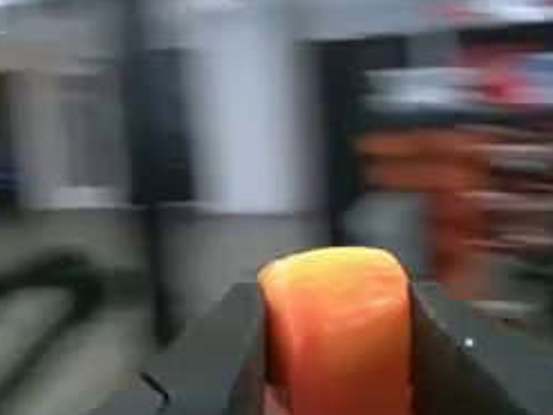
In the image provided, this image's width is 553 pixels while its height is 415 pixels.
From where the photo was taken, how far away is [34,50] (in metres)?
4.43

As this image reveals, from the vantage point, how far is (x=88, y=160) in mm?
4433

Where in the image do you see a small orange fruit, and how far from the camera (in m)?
[334,366], 0.100 m

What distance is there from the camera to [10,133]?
435.7 cm

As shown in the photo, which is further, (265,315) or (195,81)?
(195,81)

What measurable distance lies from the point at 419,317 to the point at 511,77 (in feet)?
7.68

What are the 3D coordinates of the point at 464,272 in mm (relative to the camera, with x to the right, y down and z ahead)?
(632, 217, 2459)

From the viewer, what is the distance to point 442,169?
2.51 m

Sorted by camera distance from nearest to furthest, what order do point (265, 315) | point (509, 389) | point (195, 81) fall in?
point (509, 389)
point (265, 315)
point (195, 81)

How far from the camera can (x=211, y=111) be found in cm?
446.5

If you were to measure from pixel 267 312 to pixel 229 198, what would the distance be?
4.38 m

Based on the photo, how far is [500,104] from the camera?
2.31 meters

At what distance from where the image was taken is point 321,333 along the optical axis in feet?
0.33

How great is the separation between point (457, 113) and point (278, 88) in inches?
77.60

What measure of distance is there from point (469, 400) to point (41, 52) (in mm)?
4707

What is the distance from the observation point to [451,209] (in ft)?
8.11

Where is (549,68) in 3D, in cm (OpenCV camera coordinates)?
(82.3, -42.0, 218.6)
